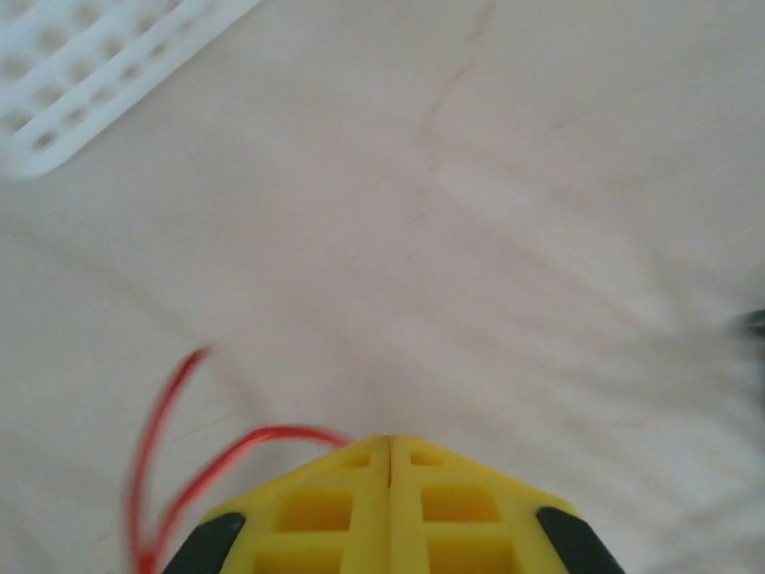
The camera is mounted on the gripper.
- From the wrist cam's point of view, where is the white basket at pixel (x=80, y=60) relative to the gripper's aim, horizontally and vertically? Answer in a sentence.
- The in-plane displacement between the gripper axis and the white basket amounts to 8 cm to the left and 7 cm up.
- Moving forward 3 cm along where it's aimed, does the hand stay short of the white basket? True or false?
- true
